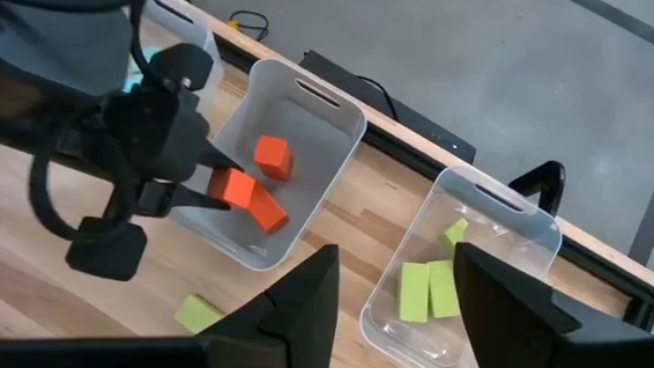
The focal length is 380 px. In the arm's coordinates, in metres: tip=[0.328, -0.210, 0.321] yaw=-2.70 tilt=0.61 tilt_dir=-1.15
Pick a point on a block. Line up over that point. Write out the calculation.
Block: pixel (414, 270)
Going straight down, the gripper lands at: (371, 283)
Error right in the picture ≈ 0.046 m
Error up in the picture ≈ 0.013 m
Picture right, in the arm's axes = (cos(yaw), sin(yaw)) = (cos(-2.70), sin(-2.70)) = (-0.904, -0.427)
Picture up, in the arm's axes = (-sin(yaw), cos(yaw)) = (0.427, -0.904)
Move = error right * picture right + error up * picture up = 0.046 * (-0.904, -0.427) + 0.013 * (0.427, -0.904) = (-0.036, -0.031) m
New position = tip + move = (0.328, -0.210) + (-0.036, -0.031) = (0.292, -0.241) m
Length of the move = sqrt((-0.036)^2 + (-0.031)^2) = 0.048 m
Lined up before moving (within 0.02 m)? 0.048 >= 0.02, so no
